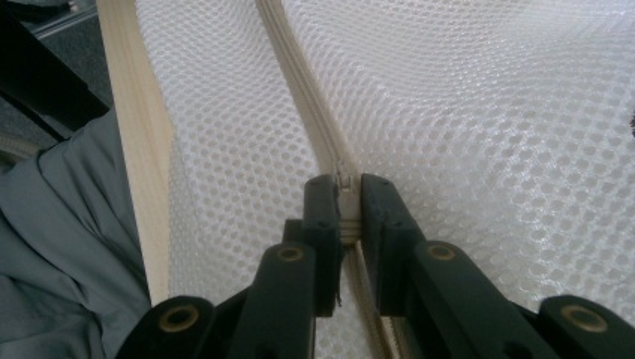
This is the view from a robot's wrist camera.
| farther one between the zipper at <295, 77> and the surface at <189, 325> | zipper at <295, 77> |
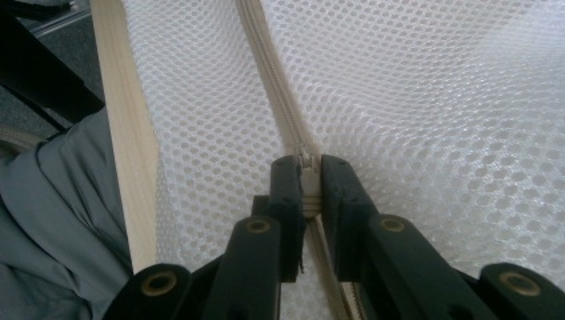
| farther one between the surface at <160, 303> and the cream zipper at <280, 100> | cream zipper at <280, 100> |
